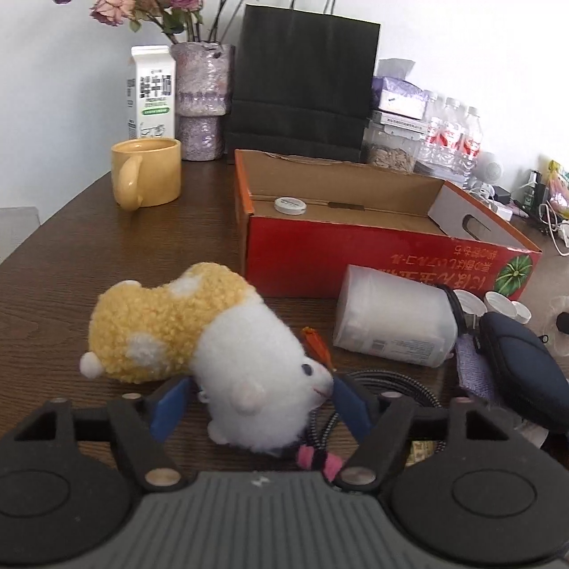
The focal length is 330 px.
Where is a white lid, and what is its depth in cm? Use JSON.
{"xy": [290, 205], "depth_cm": 41.2}
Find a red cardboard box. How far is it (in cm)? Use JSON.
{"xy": [375, 249], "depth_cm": 24.6}
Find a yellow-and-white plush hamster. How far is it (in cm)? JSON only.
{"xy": [197, 338], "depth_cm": 15.2}
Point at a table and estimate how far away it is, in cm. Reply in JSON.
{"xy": [40, 321], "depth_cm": 22.0}
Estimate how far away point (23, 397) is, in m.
0.165
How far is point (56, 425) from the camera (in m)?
0.073
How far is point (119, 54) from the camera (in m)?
0.541
